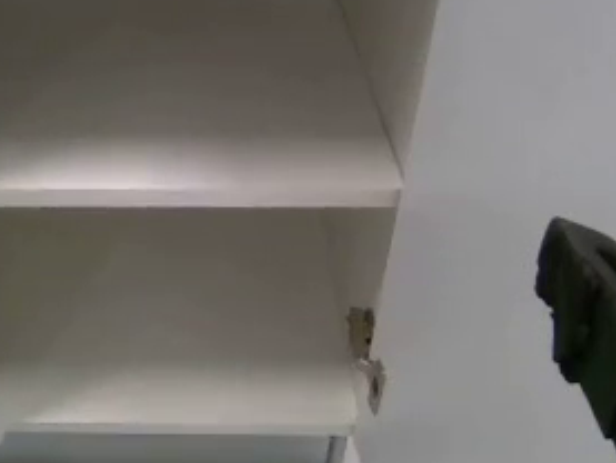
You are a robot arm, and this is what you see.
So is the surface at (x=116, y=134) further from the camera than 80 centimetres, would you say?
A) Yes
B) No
B)
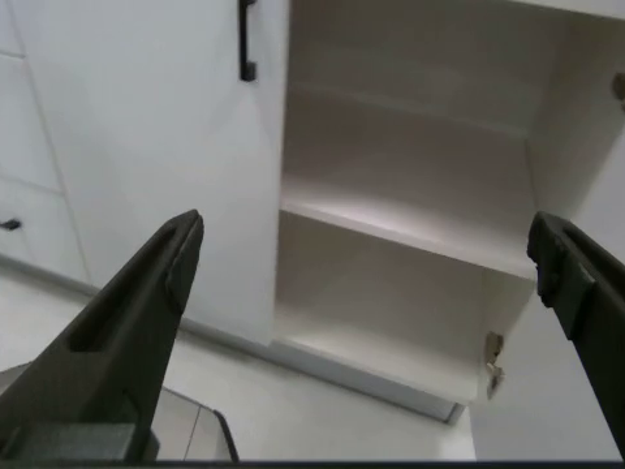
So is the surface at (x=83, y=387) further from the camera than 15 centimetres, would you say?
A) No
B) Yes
A)
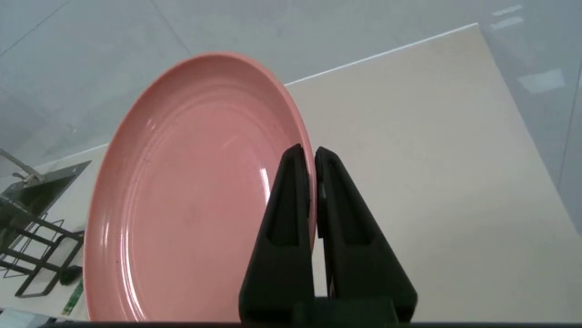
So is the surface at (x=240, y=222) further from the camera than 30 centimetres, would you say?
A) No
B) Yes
A)
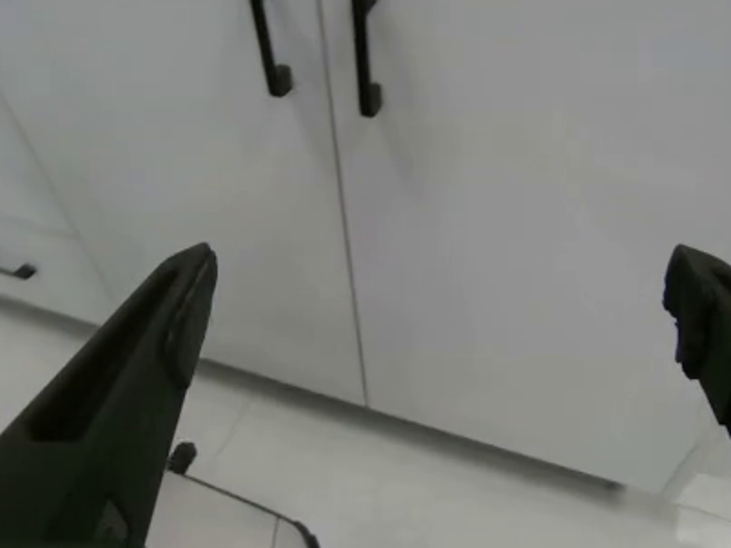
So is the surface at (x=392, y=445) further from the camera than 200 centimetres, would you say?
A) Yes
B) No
B)
